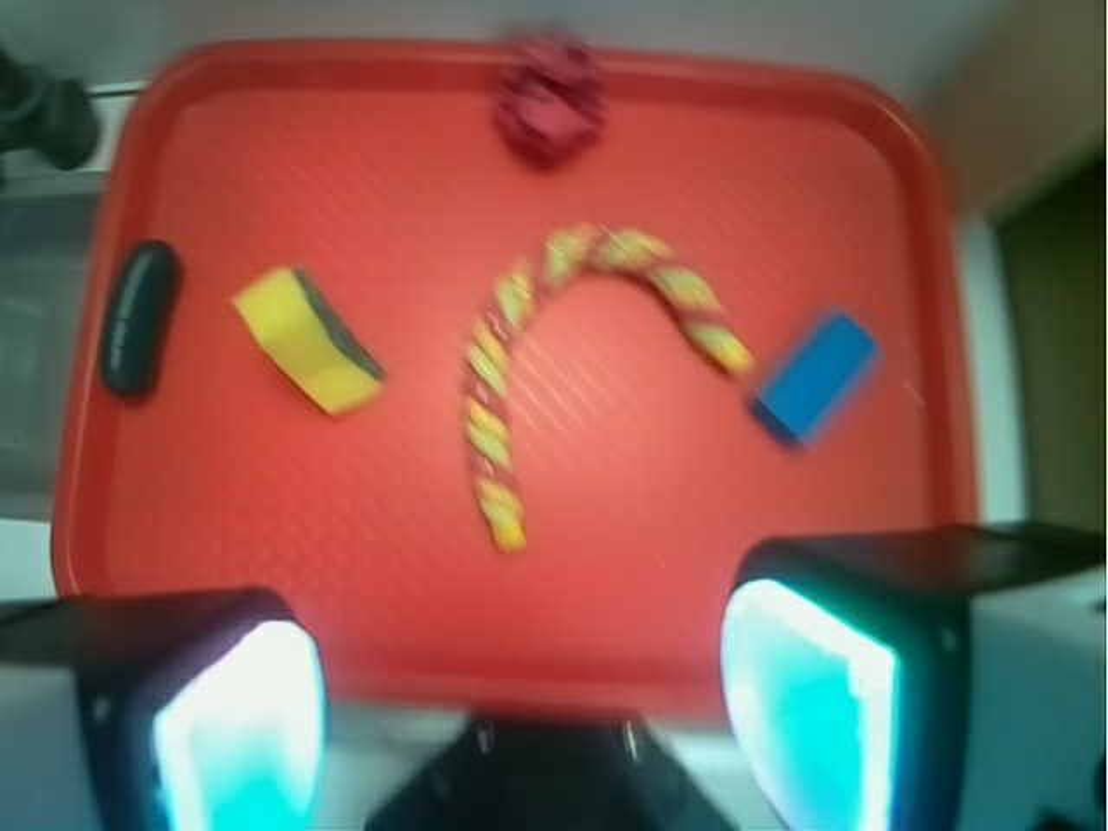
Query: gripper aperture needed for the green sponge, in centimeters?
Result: To grasp the green sponge, the gripper must open about 3.0 cm.
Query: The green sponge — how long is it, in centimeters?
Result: The length of the green sponge is about 6.7 cm.
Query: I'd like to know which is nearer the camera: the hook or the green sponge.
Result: Weighing the hook against the green sponge for camera distance, the nearer is the green sponge.
